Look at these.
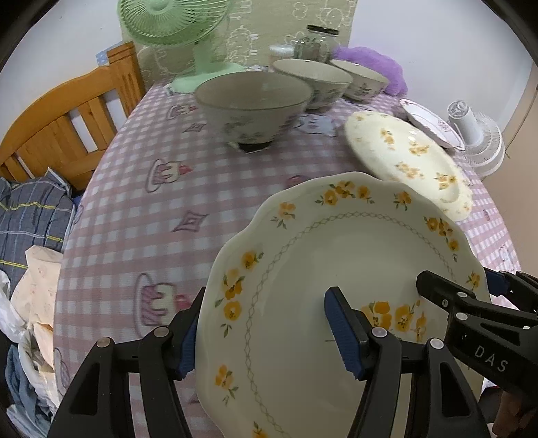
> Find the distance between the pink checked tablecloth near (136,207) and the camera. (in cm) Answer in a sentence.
In this image, the depth of the pink checked tablecloth near (136,207) is roughly 18.7 cm.
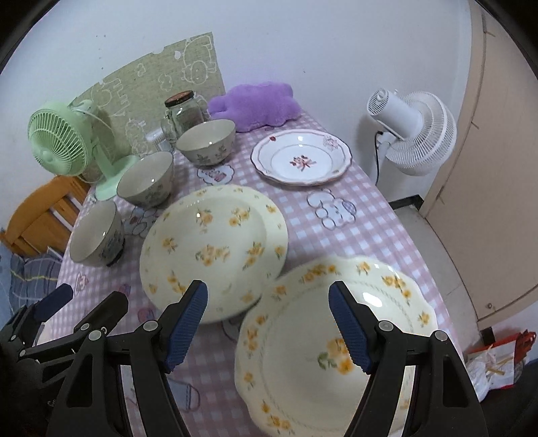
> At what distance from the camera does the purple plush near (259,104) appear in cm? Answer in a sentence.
Measured from the camera, the purple plush near (259,104) is 42.3 cm away.
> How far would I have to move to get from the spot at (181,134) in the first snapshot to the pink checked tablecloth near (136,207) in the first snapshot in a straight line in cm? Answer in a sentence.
Measured point to point, the spot at (181,134) in the first snapshot and the pink checked tablecloth near (136,207) in the first snapshot are 12.6 cm apart.
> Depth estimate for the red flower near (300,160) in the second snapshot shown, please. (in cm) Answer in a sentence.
The estimated depth of the red flower near (300,160) in the second snapshot shown from the camera is 36.5 cm.
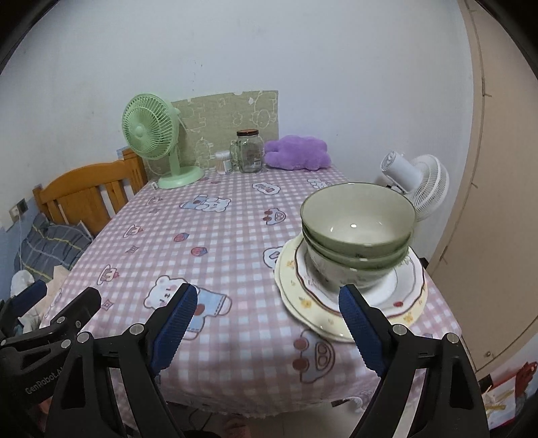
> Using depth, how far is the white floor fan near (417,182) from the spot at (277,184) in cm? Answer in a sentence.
As the crow flies, the white floor fan near (417,182) to the spot at (277,184) is 51.6 cm.
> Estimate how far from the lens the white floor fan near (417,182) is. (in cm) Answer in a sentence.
The estimated depth of the white floor fan near (417,182) from the camera is 59.1 cm.
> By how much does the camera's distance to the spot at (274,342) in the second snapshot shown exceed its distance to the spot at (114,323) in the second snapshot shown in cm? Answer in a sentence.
The additional distance from the camera to the spot at (274,342) in the second snapshot shown, beyond the spot at (114,323) in the second snapshot shown, is 8.7 cm.
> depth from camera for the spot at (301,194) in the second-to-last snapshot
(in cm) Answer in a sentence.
Seen from the camera, the spot at (301,194) in the second-to-last snapshot lies at a depth of 32.2 cm.
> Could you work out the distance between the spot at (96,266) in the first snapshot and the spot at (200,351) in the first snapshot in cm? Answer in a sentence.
The spot at (96,266) in the first snapshot and the spot at (200,351) in the first snapshot sit about 15.5 cm from each other.
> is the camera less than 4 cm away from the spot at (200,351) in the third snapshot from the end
nope
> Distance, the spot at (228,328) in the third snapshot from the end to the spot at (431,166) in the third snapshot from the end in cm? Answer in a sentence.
The real-world distance between the spot at (228,328) in the third snapshot from the end and the spot at (431,166) in the third snapshot from the end is approximately 33.5 cm.
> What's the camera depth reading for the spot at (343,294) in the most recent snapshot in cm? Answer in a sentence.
The picture puts the spot at (343,294) in the most recent snapshot at a depth of 10.6 cm.
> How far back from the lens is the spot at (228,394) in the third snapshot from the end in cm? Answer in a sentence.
The spot at (228,394) in the third snapshot from the end appears at a camera distance of 7.0 cm.
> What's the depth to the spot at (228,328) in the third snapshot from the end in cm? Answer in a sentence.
Along the camera's viewing axis, the spot at (228,328) in the third snapshot from the end is 8.9 cm out.
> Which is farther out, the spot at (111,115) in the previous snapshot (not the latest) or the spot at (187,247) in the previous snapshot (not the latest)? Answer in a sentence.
Of the spot at (111,115) in the previous snapshot (not the latest) and the spot at (187,247) in the previous snapshot (not the latest), the camera is farther from the spot at (111,115) in the previous snapshot (not the latest).
